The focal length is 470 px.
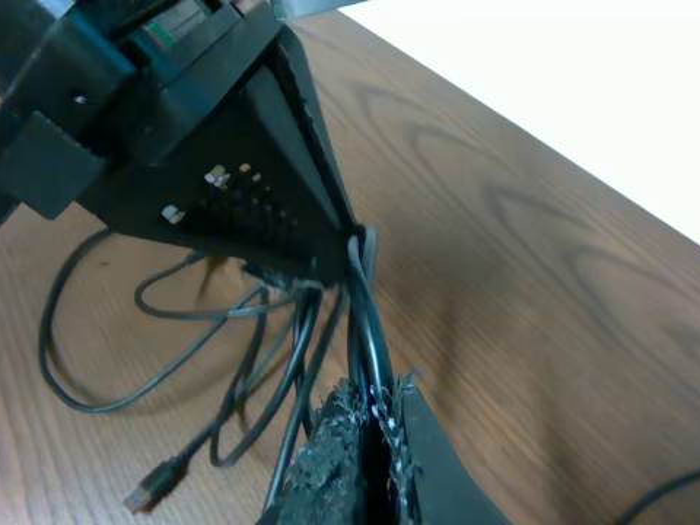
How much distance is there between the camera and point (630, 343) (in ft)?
1.149

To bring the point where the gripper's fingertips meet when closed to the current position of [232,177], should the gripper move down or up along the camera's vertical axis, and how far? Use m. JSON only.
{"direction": "up", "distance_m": 0.058}

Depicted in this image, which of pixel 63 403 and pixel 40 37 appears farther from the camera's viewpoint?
pixel 63 403

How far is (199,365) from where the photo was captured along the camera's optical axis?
0.330m

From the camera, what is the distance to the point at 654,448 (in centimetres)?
30.3

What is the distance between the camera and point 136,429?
0.303 meters

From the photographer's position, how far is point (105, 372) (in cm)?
32.5

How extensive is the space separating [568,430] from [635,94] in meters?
0.289

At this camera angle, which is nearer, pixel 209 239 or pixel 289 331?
pixel 209 239

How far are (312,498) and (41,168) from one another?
89 millimetres

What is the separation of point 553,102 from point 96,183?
1.487ft

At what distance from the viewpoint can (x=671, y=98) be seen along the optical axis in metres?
0.375

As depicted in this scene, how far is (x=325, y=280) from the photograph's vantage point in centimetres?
16.6

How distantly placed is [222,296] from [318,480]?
31.3 cm

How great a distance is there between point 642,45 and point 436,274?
0.822 feet

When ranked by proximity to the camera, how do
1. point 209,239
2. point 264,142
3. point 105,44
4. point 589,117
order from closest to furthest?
point 105,44
point 264,142
point 209,239
point 589,117

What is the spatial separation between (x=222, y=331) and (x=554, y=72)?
38.5cm

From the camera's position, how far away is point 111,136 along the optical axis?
10.4 cm

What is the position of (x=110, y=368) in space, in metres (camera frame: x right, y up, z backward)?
(-0.163, -0.072, -0.326)

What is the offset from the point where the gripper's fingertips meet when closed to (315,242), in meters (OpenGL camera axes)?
(-0.013, 0.041, -0.056)

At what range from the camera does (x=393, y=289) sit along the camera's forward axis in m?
0.373

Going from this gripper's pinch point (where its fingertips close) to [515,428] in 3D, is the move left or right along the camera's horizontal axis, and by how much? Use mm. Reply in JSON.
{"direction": "right", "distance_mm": 107}

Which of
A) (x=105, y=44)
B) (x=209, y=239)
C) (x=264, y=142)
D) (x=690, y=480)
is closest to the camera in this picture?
(x=105, y=44)

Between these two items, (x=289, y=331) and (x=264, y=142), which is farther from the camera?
(x=289, y=331)

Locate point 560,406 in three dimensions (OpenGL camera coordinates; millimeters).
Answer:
(145, -99, -319)

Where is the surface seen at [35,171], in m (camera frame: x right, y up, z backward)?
(-0.067, 0.019, -0.102)

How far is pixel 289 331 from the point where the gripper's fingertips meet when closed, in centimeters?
25.8
